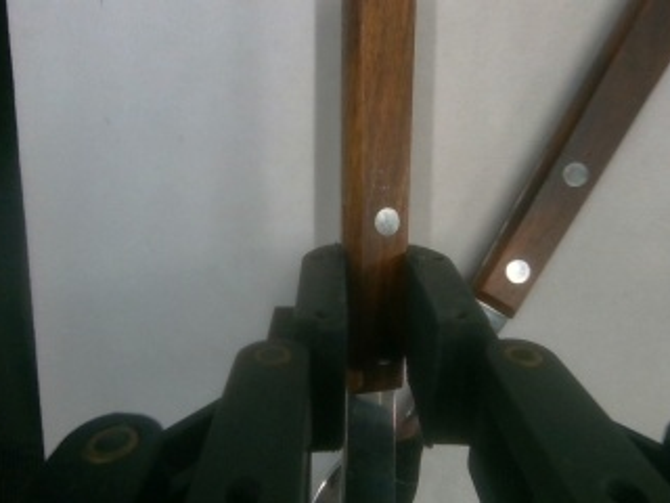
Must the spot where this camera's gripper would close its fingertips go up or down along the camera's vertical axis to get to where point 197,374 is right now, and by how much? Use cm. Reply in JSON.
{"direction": "down", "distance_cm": 2.5}

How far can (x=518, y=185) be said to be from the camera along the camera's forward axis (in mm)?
117

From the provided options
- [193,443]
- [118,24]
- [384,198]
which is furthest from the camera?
[118,24]

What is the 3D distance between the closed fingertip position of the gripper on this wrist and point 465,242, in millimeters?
27

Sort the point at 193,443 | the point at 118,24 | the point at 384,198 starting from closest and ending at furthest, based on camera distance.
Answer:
the point at 193,443 → the point at 384,198 → the point at 118,24

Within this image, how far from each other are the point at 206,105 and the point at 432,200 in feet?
0.200

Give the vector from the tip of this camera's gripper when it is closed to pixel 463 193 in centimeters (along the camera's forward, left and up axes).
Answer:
(0.4, -2.5, 2.1)

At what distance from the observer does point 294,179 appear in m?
0.114

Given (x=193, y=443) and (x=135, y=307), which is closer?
(x=193, y=443)

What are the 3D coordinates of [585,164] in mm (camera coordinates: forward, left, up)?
(109, -60, 21)

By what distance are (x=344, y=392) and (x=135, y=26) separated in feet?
0.323

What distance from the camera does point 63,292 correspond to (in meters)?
0.113

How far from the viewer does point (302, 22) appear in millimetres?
111

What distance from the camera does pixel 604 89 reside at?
10.8cm

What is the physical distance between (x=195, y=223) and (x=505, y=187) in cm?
7.9

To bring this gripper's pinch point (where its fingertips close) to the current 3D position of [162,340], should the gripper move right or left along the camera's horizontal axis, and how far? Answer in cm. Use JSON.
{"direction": "left", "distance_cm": 5.2}

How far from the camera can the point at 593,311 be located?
12.1 cm

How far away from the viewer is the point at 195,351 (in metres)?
0.116

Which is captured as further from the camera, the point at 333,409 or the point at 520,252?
the point at 520,252

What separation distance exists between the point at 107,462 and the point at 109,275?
0.071 metres

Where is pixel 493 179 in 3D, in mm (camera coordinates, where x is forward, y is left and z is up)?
(117, -40, 18)

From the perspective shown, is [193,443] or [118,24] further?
[118,24]

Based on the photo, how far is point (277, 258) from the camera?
11.5 cm

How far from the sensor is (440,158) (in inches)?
4.54

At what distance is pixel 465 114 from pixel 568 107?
0.027 meters

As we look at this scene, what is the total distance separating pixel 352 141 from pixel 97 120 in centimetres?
6.7

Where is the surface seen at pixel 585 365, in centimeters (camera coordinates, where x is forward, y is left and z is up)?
(12.2, -6.7, -3.1)
